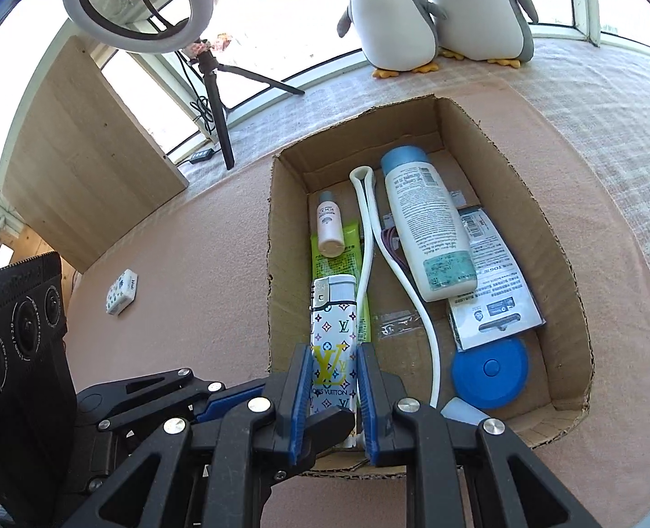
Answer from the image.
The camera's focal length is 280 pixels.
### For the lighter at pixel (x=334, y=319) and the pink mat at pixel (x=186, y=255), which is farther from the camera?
the pink mat

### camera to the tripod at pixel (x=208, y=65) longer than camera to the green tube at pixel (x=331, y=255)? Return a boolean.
true

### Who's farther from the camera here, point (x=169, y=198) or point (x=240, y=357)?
point (x=169, y=198)

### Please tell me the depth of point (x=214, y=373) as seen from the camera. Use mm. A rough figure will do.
roughly 247 mm

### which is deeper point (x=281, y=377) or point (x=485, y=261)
point (x=485, y=261)

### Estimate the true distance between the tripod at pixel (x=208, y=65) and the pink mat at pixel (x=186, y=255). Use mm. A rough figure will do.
roughly 294 mm

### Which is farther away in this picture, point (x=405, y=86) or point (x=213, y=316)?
point (x=405, y=86)

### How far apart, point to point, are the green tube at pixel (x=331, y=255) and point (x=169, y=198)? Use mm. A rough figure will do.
roughly 416 mm

